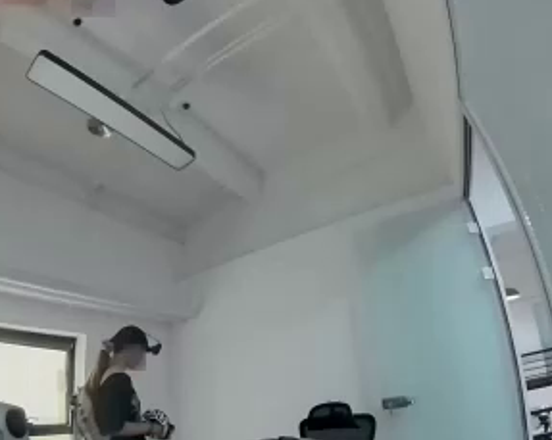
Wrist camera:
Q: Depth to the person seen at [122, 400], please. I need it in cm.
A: 124.9
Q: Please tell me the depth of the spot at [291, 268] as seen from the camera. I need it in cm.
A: 256.1
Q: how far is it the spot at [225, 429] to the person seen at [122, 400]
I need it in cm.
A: 138.9
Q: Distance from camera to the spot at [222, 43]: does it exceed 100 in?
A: No
